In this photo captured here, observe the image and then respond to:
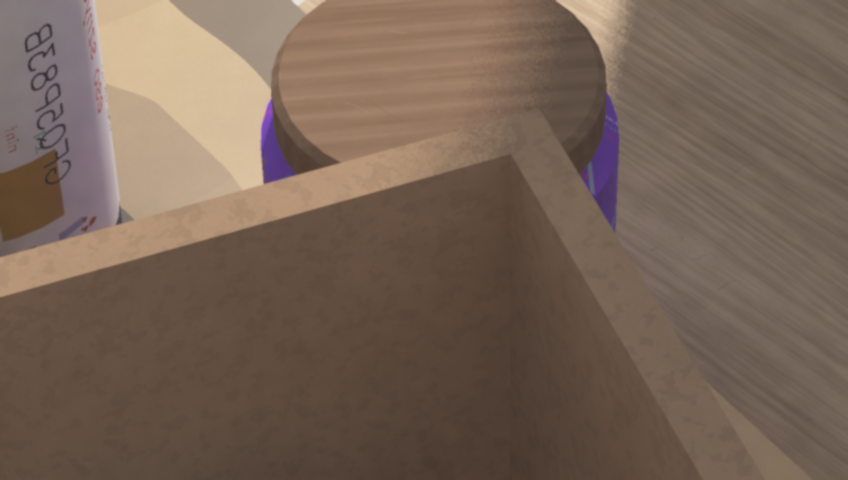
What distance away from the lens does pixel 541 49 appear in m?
0.722

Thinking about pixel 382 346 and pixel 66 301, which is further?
pixel 382 346

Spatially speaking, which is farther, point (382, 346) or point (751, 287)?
point (751, 287)

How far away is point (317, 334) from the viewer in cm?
65.0

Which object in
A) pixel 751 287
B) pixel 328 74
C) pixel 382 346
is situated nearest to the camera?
pixel 382 346

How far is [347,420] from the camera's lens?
2.209 ft

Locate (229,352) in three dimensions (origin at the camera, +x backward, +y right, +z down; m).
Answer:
(-0.643, -0.042, 0.024)

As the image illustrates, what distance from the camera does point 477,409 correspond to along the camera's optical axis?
0.688 meters

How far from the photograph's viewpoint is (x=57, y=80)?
2.442 ft

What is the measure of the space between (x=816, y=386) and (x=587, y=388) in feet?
0.660

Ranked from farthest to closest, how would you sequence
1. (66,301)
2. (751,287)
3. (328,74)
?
(751,287)
(328,74)
(66,301)

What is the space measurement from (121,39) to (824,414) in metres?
0.256

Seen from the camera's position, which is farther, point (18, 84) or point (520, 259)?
point (18, 84)

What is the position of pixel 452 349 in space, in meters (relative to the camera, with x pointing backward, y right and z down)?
(-0.670, 0.006, 0.025)

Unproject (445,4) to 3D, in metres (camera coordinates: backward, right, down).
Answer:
(-0.735, 0.005, -0.058)

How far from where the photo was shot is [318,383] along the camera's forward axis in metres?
0.661

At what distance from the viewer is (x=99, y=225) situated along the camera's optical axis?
79.1 cm

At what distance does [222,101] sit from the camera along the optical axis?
0.898 meters

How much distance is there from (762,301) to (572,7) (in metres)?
0.136

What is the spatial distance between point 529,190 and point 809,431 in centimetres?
20.3

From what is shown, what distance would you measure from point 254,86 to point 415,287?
262 mm

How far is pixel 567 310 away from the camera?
625mm

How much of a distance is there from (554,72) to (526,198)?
91 mm
